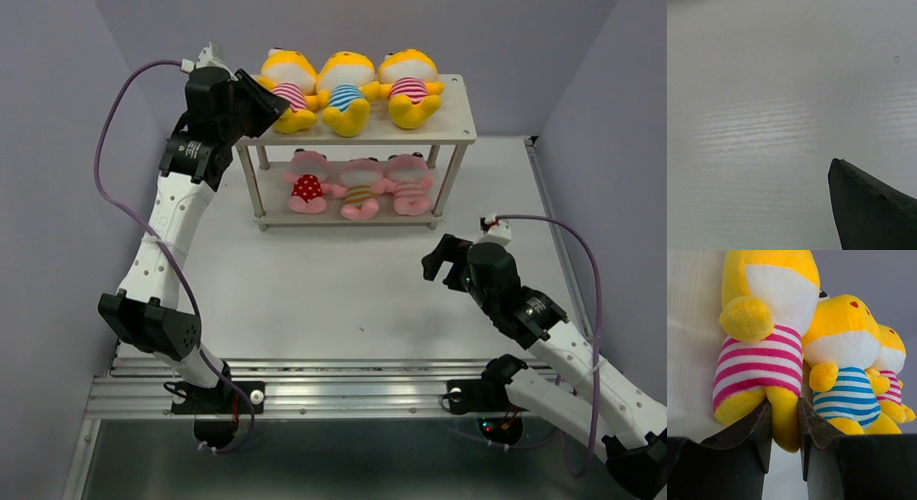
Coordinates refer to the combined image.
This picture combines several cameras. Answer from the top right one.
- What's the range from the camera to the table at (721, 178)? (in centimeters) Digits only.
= 32.3
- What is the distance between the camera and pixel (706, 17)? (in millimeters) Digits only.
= 343
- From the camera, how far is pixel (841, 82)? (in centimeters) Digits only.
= 31.0
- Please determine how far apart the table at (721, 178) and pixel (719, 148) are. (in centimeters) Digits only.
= 2.7
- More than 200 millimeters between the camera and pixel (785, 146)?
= yep
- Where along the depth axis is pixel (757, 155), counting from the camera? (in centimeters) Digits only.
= 31.8
